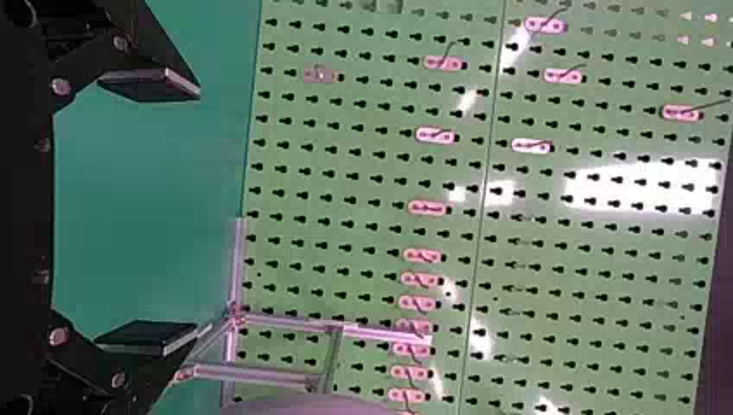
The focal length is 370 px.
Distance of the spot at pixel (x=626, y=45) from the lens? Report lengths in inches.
roughly 30.1 inches

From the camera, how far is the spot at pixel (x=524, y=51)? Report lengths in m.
roughly 0.765 metres

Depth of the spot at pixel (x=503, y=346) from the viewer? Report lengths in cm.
roughly 78.5 centimetres

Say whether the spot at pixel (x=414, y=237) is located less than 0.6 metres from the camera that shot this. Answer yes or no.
no

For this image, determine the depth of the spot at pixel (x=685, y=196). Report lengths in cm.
roughly 77.2 centimetres

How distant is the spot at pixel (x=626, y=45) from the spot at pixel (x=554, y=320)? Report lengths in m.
roughly 0.591 metres

